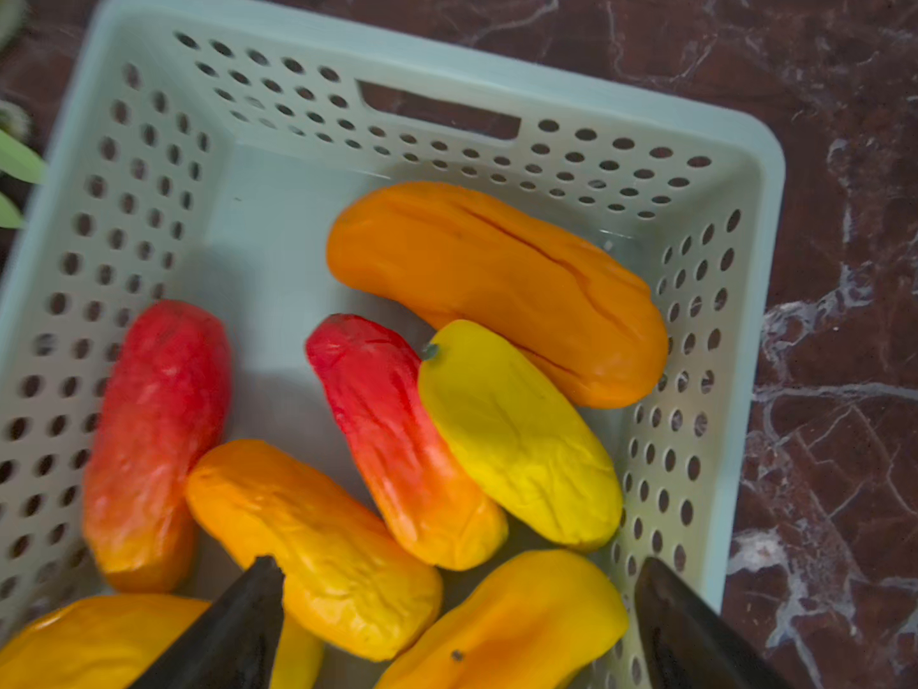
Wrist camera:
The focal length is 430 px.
**Question:** Which way should you move, and how far in each direction, so you point directly at the basket near column 451, row 73?
**Answer:** 0.3 cm to the left / 9.6 cm up

**Question:** After a 6 cm push forward along its pointing axis, is the end effector still shy of the basket near column 451, row 73? (Y/N)
**Answer:** Y

